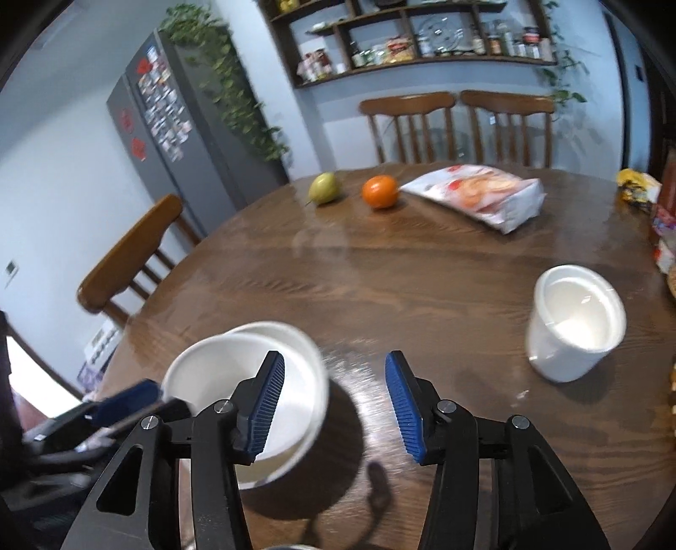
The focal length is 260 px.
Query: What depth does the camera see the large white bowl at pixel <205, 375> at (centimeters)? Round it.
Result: Approx. 19 cm.
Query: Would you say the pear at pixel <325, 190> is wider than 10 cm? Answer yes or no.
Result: No.
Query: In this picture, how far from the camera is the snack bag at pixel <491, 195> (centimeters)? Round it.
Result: Approx. 26 cm.
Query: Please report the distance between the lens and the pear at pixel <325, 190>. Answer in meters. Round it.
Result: Approx. 0.45 m.
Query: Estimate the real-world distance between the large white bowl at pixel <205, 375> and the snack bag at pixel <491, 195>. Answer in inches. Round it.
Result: Approx. 14 in.
